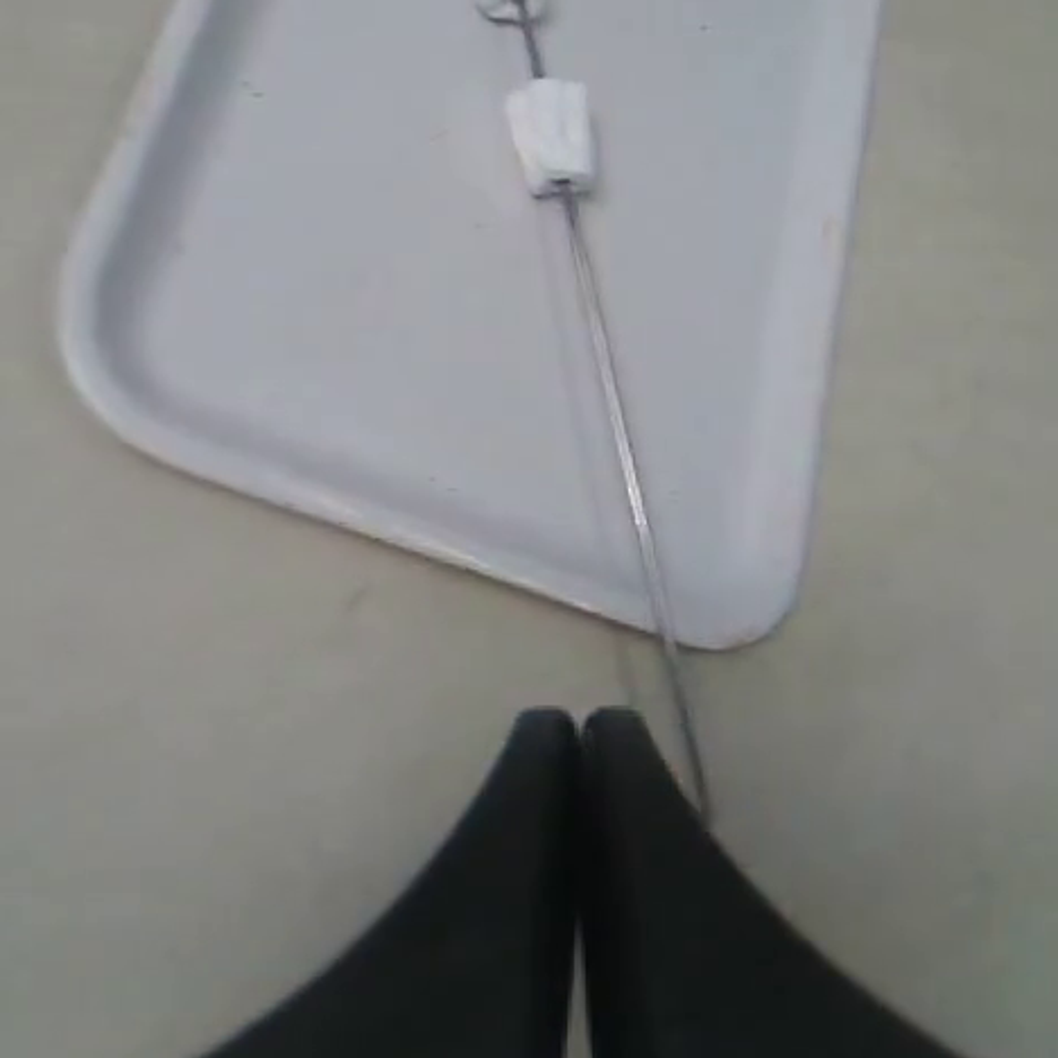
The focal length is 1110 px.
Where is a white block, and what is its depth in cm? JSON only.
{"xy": [552, 129], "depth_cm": 29.6}
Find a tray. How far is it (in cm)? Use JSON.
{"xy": [319, 304], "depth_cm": 25.4}
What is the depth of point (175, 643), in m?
0.223
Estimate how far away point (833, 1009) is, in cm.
6.7
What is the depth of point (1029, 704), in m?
0.364
